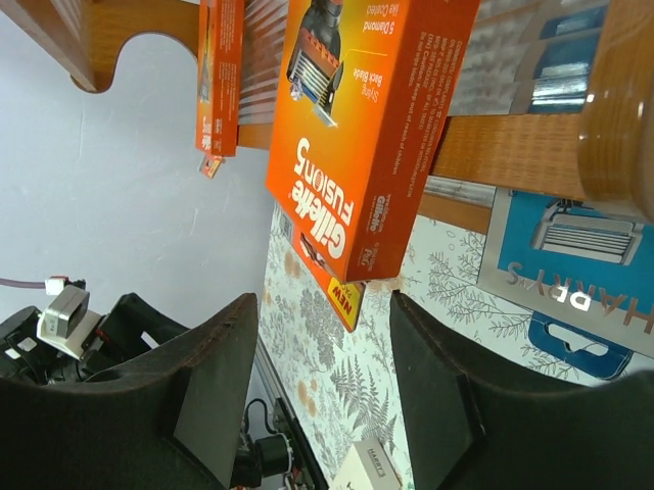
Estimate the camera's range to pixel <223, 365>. 9.9 centimetres
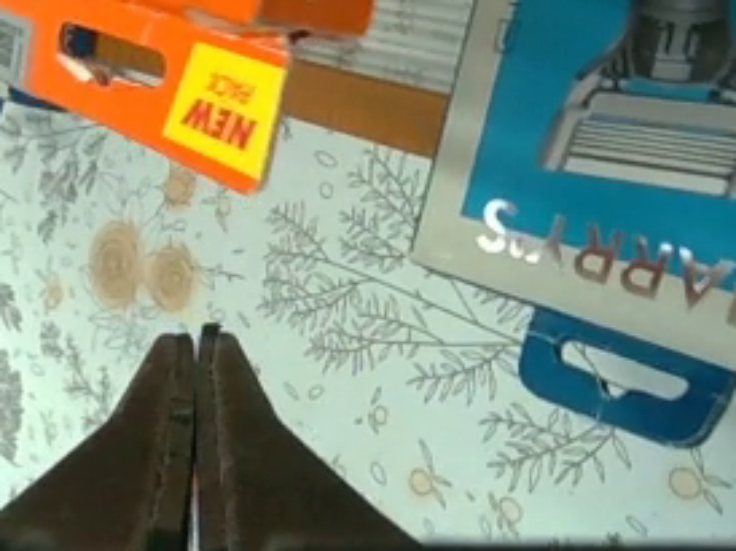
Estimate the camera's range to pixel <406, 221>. 36.1 centimetres
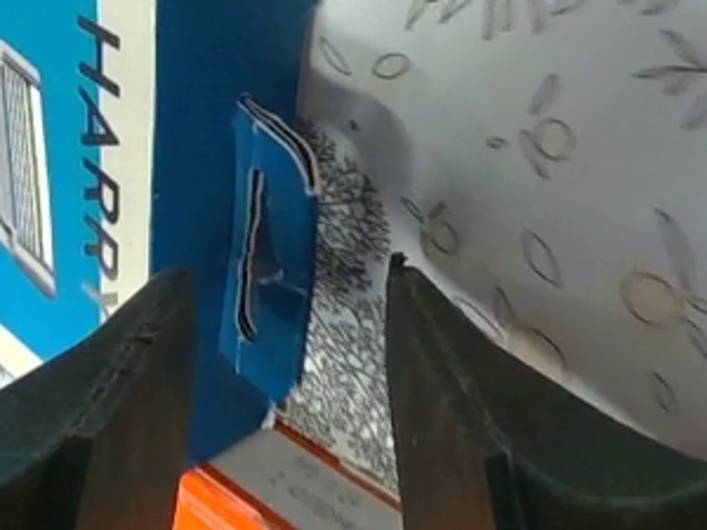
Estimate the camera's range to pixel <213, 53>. 14.0 centimetres
